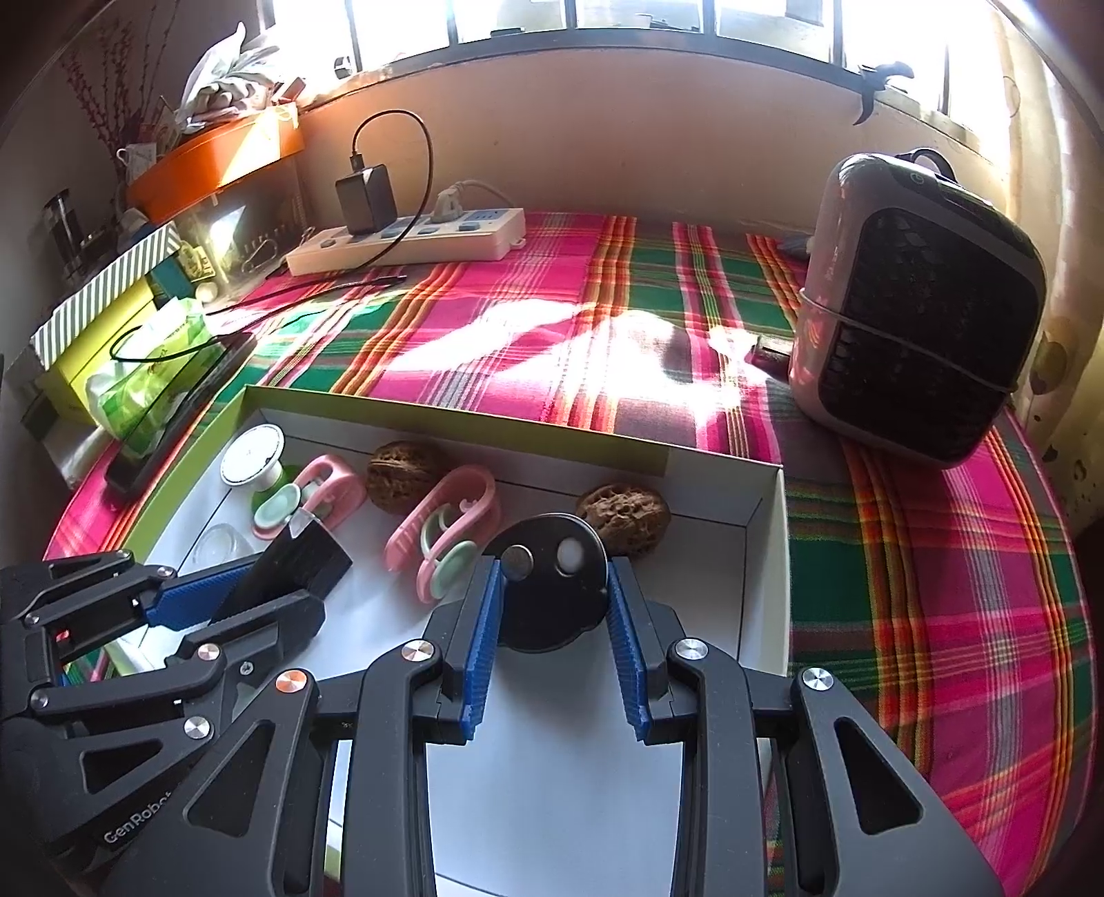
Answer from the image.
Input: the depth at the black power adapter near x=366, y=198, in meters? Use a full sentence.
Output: The black power adapter near x=366, y=198 appears at a camera distance of 0.312 m.
